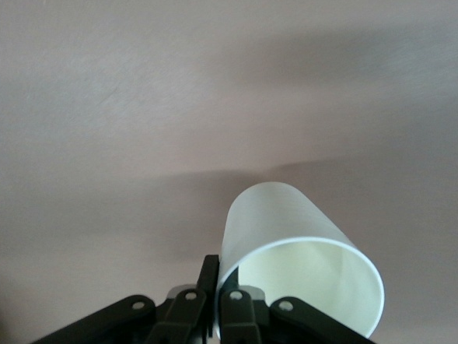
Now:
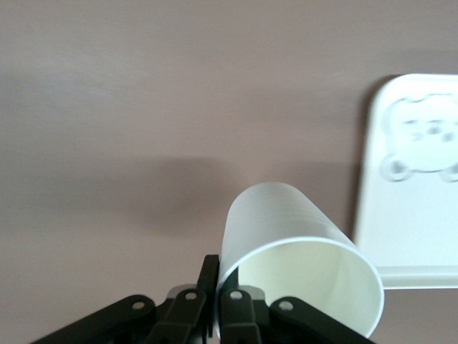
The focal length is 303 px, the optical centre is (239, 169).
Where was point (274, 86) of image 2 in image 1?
out of view
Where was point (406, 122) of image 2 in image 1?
out of view
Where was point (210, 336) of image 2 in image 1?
on the gripper
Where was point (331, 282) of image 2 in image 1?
moved
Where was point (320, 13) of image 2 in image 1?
out of view
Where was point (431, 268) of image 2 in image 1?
out of view
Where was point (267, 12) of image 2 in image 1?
out of view
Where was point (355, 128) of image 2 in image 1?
out of view
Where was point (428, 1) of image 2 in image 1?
out of view
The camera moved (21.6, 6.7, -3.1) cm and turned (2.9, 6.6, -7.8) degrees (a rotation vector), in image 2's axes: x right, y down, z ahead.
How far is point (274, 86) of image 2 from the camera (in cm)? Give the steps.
In image 1: out of view, so can't triangulate
Depth by eye ≈ 27.5 cm
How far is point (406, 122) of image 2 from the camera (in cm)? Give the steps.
In image 1: out of view, so can't triangulate
Depth by eye ≈ 28.6 cm
